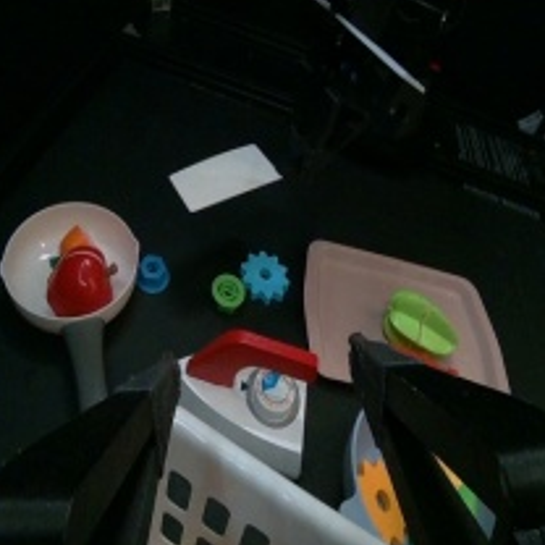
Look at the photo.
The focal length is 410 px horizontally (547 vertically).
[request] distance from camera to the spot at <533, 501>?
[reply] Roughly 7.1 centimetres.
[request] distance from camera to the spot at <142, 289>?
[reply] Roughly 41.7 centimetres.
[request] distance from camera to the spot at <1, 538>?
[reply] Roughly 6.5 centimetres.
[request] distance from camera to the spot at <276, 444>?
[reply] Roughly 33.1 centimetres.
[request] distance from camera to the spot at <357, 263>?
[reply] Roughly 50.0 centimetres.
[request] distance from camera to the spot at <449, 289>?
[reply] Roughly 50.7 centimetres.
